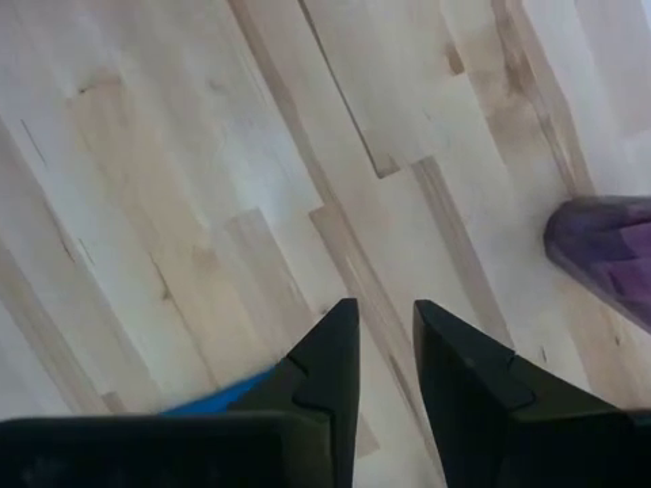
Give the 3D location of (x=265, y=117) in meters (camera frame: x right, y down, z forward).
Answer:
(-0.043, -0.091, 0.320)

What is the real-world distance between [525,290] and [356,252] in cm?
13.6

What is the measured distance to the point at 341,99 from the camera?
0.316 metres

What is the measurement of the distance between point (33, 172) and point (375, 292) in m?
0.263

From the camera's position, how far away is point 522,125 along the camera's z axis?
1.035ft

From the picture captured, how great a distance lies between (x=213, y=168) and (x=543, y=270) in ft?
0.853

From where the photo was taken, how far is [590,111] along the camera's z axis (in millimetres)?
312

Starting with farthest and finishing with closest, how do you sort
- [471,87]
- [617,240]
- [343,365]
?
[471,87]
[617,240]
[343,365]

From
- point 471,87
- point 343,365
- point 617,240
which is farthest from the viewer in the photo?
point 471,87

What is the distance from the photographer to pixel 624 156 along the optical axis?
317 millimetres

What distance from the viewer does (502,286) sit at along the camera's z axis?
33.5 cm

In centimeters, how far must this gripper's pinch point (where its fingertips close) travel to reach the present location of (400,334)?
24.3

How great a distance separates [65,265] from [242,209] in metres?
0.138

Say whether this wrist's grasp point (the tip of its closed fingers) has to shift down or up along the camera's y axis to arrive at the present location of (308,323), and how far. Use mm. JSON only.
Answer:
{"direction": "down", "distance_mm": 42}

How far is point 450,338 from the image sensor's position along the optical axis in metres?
0.083

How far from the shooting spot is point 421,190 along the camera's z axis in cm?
32.5

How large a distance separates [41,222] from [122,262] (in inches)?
2.52

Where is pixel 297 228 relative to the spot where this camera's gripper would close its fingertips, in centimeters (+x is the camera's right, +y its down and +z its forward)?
(-3.7, -3.0, 22.3)

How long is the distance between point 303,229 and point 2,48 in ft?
0.791

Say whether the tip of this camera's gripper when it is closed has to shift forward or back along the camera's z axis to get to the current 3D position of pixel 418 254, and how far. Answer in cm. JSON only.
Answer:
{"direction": "forward", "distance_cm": 22.4}

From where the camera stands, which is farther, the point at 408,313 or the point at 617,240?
the point at 408,313

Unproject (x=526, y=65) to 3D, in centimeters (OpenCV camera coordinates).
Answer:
(14.5, -12.8, 30.9)

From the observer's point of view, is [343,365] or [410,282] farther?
[410,282]

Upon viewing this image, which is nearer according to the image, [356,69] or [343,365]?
[343,365]

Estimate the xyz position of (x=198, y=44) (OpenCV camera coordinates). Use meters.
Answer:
(-0.088, -0.139, 0.313)

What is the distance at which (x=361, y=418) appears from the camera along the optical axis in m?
0.353

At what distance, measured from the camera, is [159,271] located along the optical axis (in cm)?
33.9
